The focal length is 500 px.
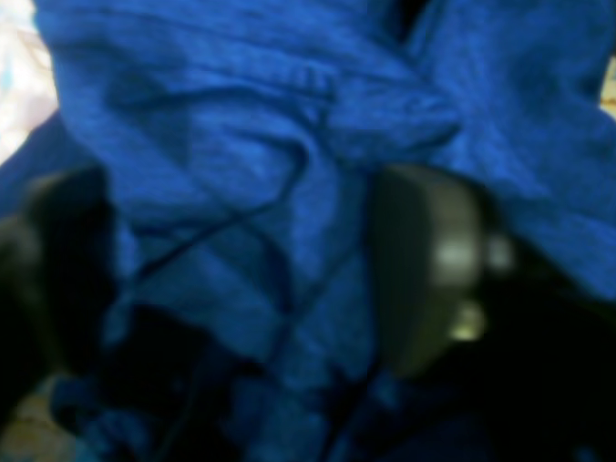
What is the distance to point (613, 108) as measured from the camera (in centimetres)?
18.4

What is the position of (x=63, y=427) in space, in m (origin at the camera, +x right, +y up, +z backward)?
(-0.073, -0.059, -0.141)

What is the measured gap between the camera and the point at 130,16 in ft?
0.409

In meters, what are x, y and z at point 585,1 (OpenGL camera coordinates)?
(0.078, 0.065, -0.148)

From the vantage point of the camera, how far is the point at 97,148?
0.382ft

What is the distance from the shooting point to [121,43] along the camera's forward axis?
0.124 metres

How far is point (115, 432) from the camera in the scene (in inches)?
4.92

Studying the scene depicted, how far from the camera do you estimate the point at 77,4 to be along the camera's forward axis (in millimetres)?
123

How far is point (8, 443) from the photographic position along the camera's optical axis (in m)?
0.140

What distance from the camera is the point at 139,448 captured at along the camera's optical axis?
0.412 ft

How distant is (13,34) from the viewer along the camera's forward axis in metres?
0.137
